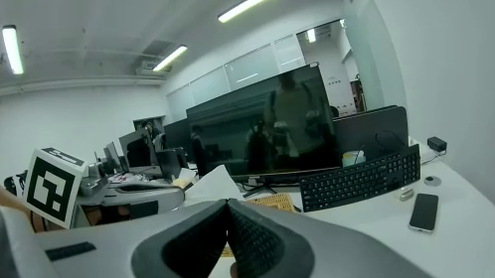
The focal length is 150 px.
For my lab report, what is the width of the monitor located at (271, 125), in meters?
0.342 meters
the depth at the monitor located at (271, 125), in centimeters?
52.2 centimeters
